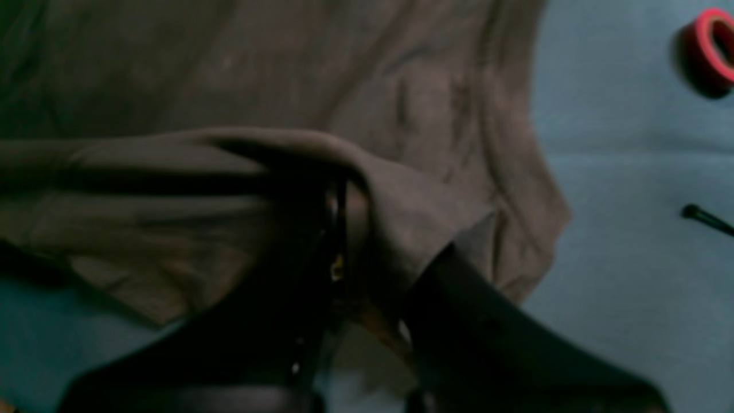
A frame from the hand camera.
Prompt: I'd like the distance from the camera to the spot at (594, 277).
A: 339 mm
B: 160 mm
C: 76 mm
Response: B: 160 mm

Prompt: Tell me the distance between the spot at (696, 243) and the spot at (594, 277).
A: 57 mm
B: 90 mm
C: 140 mm
Response: A: 57 mm

Prompt: Please tell me the depth of the spot at (729, 366) as seen from the camera.
A: 648 mm
B: 317 mm
C: 76 mm
D: 155 mm
Response: D: 155 mm

